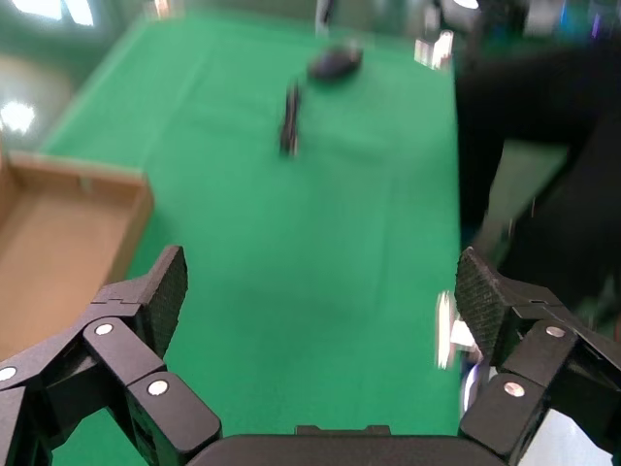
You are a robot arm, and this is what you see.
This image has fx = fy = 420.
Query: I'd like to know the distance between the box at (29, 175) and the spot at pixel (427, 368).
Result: 53.0 cm
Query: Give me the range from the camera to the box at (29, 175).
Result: 51.6 cm
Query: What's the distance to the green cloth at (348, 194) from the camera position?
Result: 58.1 cm
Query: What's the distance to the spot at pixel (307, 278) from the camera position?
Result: 50.4 cm
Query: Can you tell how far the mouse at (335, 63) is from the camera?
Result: 70.1 cm
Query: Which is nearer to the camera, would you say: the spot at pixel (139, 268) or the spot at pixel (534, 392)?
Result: The spot at pixel (534, 392)
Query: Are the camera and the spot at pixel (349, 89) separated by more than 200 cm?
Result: No
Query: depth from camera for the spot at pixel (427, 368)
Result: 45.8 cm
